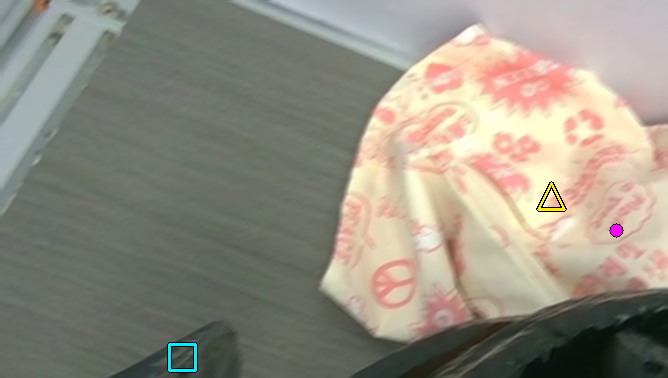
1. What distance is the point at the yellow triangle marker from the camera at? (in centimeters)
40.5 cm
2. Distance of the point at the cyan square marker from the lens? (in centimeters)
12.1 cm
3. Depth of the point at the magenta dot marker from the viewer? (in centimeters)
35.0 cm
